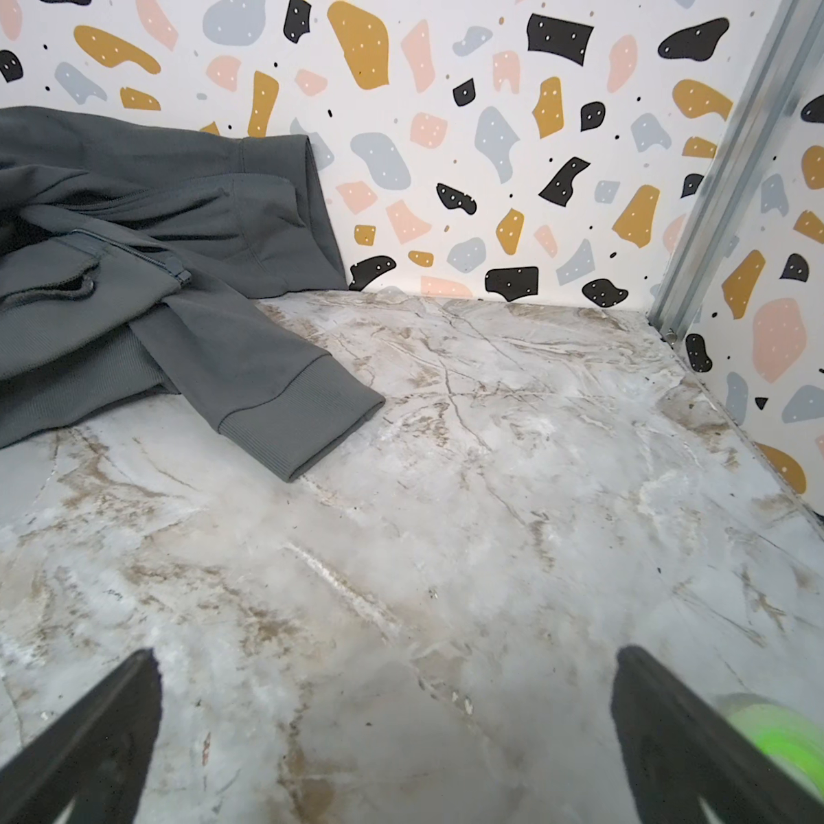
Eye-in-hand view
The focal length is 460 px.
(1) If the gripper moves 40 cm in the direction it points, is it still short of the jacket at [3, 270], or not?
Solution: no
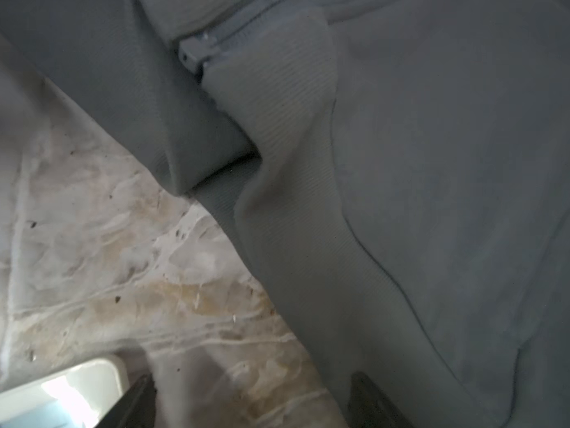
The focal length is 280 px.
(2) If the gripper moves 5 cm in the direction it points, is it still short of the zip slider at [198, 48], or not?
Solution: no
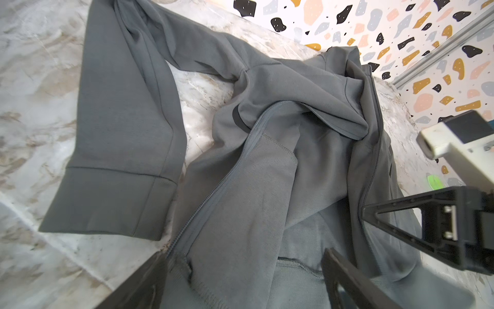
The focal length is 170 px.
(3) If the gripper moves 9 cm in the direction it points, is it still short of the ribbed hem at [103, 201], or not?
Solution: no
